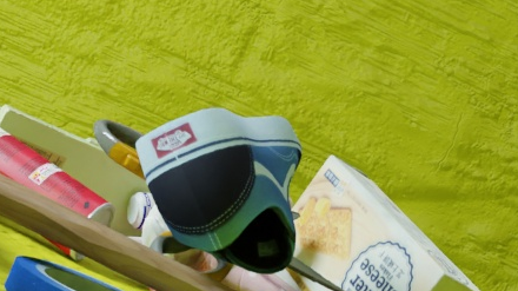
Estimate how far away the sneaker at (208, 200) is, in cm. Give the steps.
Edge pixels: (135, 147), (301, 147)
Physical span across the line of sight ≈ 10.6 cm
Span in pixels = 301 - 135 = 166 px
Focal length ≈ 1080 px
Depth = focal length * physical span / span in pixels = 1080 * 10.6 / 166 = 69.0 cm
